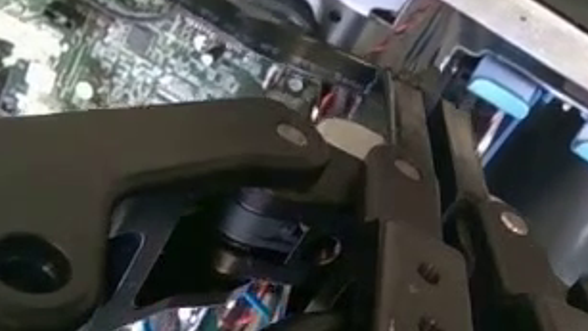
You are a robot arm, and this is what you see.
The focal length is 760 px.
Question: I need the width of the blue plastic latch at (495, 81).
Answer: Approx. 0.016 metres.

